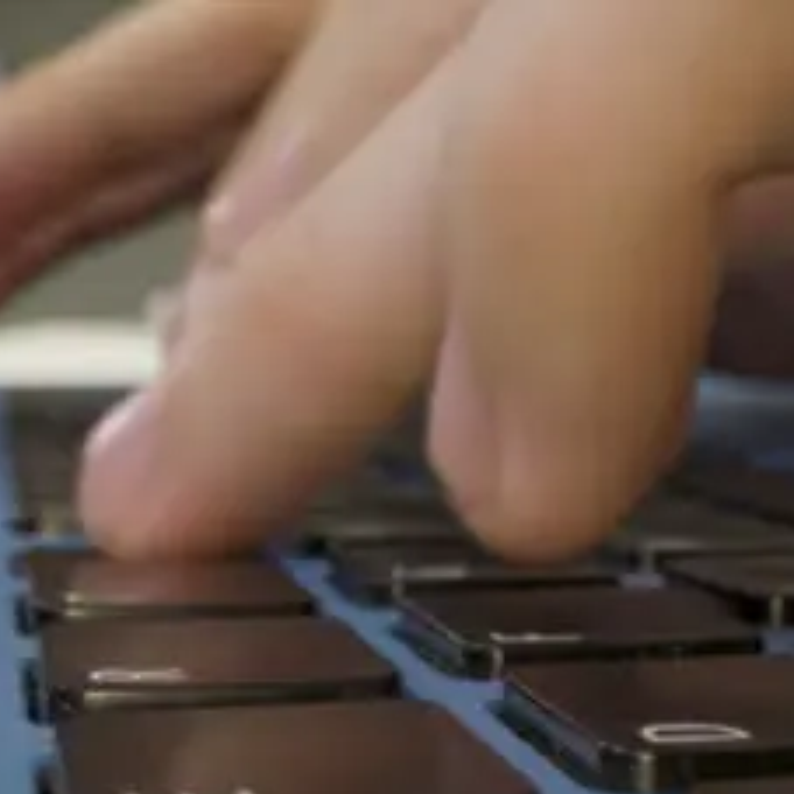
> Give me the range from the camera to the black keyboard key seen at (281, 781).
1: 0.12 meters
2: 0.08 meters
1
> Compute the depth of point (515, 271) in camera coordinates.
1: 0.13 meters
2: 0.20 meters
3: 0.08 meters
1
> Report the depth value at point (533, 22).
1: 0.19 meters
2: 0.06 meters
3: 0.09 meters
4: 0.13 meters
4
